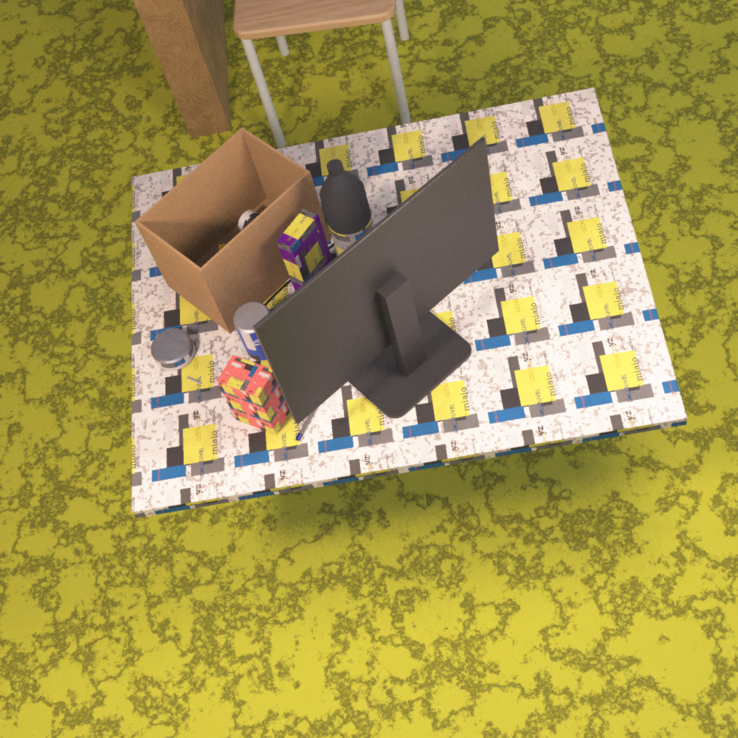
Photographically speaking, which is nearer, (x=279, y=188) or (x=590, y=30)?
(x=279, y=188)

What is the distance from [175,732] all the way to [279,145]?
1727mm

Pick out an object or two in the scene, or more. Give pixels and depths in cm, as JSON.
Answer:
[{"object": "bottle", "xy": [345, 206], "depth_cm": 232.9}, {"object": "box", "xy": [304, 248], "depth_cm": 239.6}]

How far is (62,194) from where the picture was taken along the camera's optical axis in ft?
12.113

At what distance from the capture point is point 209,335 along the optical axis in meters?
2.519

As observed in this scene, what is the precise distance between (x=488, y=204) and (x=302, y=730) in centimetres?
125.6

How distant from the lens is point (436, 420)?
7.639 feet

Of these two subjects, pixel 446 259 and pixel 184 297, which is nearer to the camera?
pixel 446 259

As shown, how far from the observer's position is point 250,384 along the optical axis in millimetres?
2262

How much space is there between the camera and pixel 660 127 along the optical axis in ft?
11.321

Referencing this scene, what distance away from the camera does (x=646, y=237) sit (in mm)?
3264

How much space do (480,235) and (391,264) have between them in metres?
0.236

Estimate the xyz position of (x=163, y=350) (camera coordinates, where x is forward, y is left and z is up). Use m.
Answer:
(2.474, 0.415, 0.036)

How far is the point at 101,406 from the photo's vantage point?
3268 mm

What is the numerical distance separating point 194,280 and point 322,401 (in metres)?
0.376

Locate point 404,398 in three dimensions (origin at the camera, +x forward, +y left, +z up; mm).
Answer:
(2354, -67, -56)

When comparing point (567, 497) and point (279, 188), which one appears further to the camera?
point (567, 497)

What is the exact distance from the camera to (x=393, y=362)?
7.872 feet
